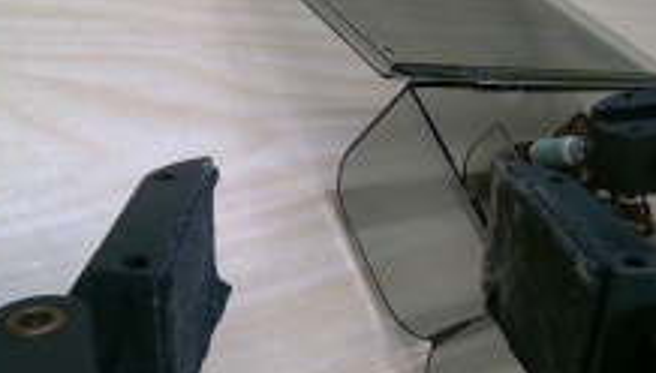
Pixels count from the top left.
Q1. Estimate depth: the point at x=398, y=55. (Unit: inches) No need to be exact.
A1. 7 in.

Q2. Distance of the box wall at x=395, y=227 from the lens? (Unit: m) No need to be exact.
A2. 0.18 m.

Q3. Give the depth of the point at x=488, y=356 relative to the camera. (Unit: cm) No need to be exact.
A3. 16 cm.

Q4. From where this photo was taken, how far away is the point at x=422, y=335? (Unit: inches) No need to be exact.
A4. 7 in.

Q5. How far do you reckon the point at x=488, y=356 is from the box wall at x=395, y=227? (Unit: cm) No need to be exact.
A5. 4 cm.

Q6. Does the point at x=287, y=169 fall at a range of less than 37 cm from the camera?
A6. Yes.

